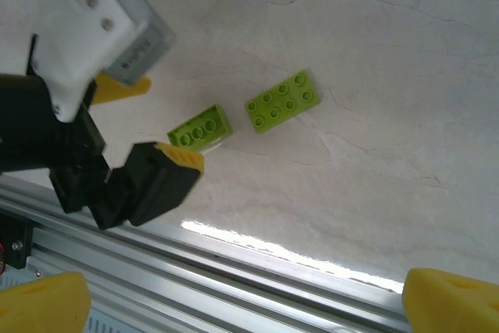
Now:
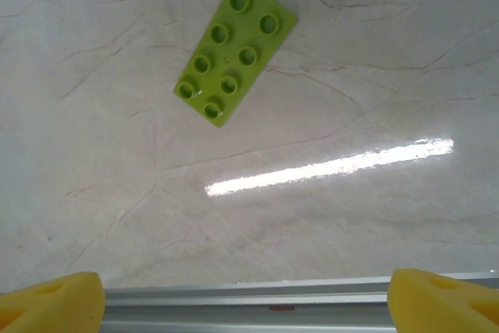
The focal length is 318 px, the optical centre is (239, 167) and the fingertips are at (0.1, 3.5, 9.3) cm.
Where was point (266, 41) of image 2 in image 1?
[301, 102]
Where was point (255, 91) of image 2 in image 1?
[284, 125]
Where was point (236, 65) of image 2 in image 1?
[282, 105]
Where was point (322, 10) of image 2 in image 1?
[333, 103]
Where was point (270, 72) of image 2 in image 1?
[296, 119]
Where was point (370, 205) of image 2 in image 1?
[312, 214]
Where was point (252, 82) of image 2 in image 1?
[285, 118]
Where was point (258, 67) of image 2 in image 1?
[292, 113]
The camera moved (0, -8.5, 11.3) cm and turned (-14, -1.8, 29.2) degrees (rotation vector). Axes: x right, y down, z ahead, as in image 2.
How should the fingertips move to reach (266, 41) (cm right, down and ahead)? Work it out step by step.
In image 1: (301, 102)
Lens distortion: small
Without the rotation = (301, 102) rotated by (14, 1.8, -29.2) degrees = (253, -10)
Shift in y = -10 - 41 = -51 px
Pixels from centre = -10 - 167 = -177 px
Depth = (focal length · move down - pixels from centre · move ahead) / shift = (318 · (-8.5) - (-177) · 11.3) / (-51) = (-2703 - (-2000.1)) / (-51) = -702.9 / (-51) = 13.8 cm
Right of the camera = (x - centre x) · depth / focal length = (266 - 239) · 13.8 / 318 = 1.2 cm
Down from the camera = (y - centre y) · depth / focal length = (41 - 167) · 13.8 / 318 = -5.5 cm
From the fingertips = (right, down, depth) - fingertips = (1.2, -5.5, 13.8) - (0.1, 3.5, 9.3) = (1.1, -9.0, 4.5) cm
Would closing now pinch that exact spot? no
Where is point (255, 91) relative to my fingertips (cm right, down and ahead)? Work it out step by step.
In image 1: (284, 125)
Lens distortion: small
Without the rotation = (284, 125) rotated by (14, 1.8, -29.2) degrees = (249, 24)
Shift in y = 24 - 91 = -67 px
Pixels from centre = 24 - 167 = -143 px
Depth = (focal length · move down - pixels from centre · move ahead) / shift = (318 · (-8.5) - (-143) · 11.3) / (-67) = (-2703 - (-1615.9)) / (-67) = -1087.1 / (-67) = 16.2 cm
Right of the camera = (x - centre x) · depth / focal length = (255 - 239) · 16.2 / 318 = 0.8 cm
Down from the camera = (y - centre y) · depth / focal length = (91 - 167) · 16.2 / 318 = -3.9 cm
From the fingertips = (right, down, depth) - fingertips = (0.8, -3.9, 16.2) - (0.1, 3.5, 9.3) = (0.7, -7.4, 6.9) cm
Would closing now pinch that exact spot? no
